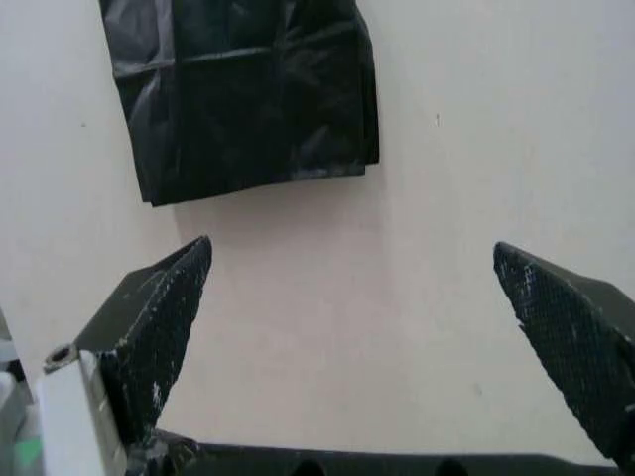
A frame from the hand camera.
Query: Find out if the surface at (522, 165) is farther than 6 inches from the camera
Yes or no?
Result: Yes
Query: Which is the more distant of the surface at (465, 319) and the surface at (215, 424)?
Result: surface at (215, 424)
Query: Where along the depth axis is the surface at (256, 20), counting from the camera? Report lengths in inches. Round it.
Result: 14
Query: Need the farther of the surface at (248, 414) and the surface at (427, 343) from the camera.
Result: surface at (248, 414)
